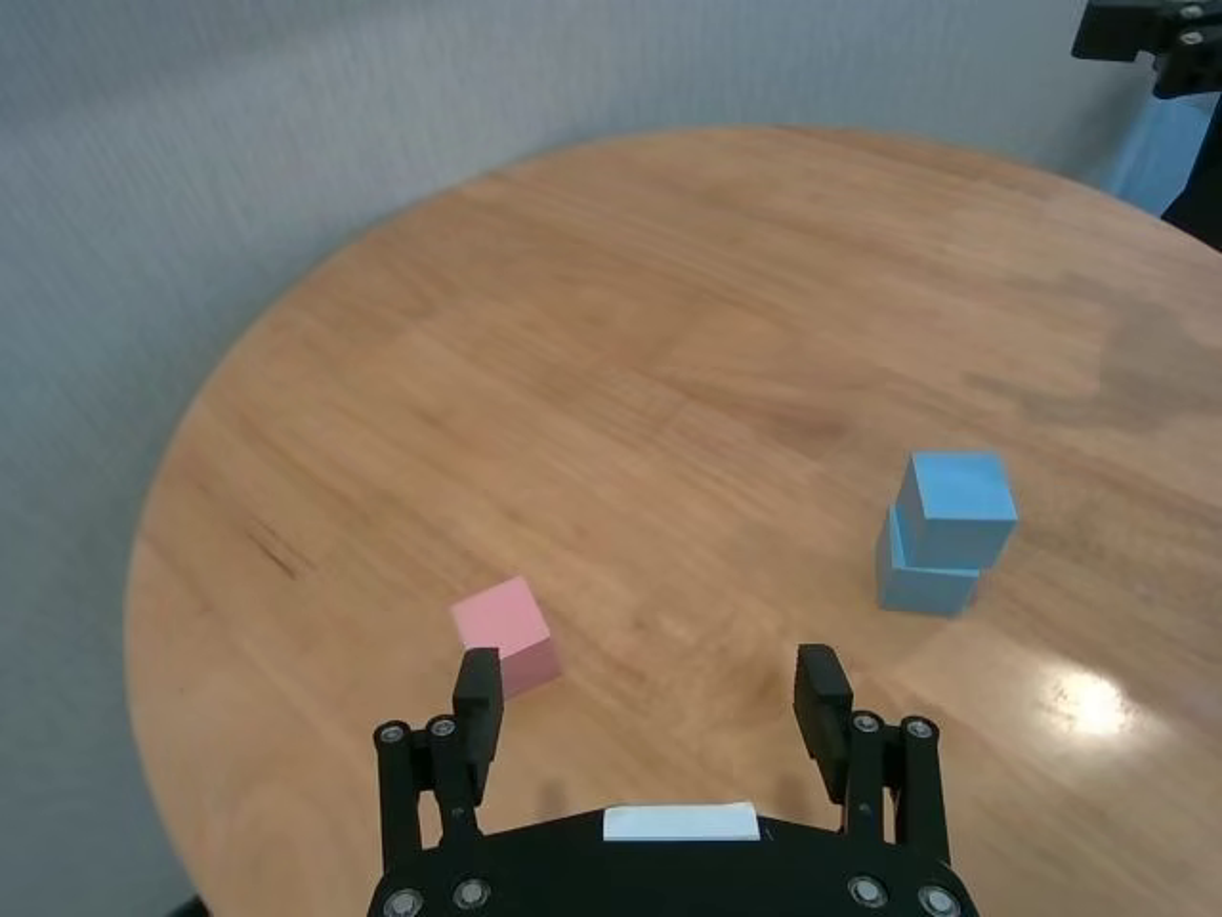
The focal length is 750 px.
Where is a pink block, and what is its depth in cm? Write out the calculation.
Location: (503, 619)
Edge pixels: (485, 590), (528, 686)
Span in pixels = √((528 − 485)² + (686 − 590)²) = 105 px
Physical span ≈ 3.9 cm
Distance = focal length × physical span / span in pixels = 750 × 3.9 / 105 = 27.9 cm
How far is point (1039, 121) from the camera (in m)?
0.958
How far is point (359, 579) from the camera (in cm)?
32.4
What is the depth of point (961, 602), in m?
0.278
